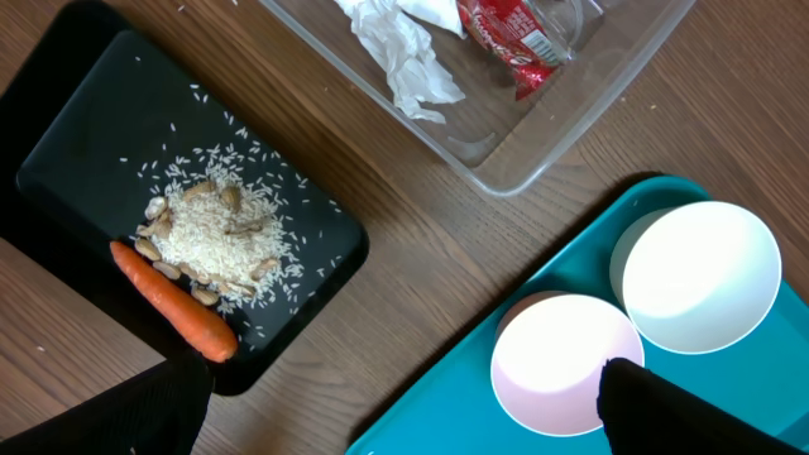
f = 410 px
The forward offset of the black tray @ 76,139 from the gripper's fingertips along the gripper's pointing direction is 25.0 centimetres.
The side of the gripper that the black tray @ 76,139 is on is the left.
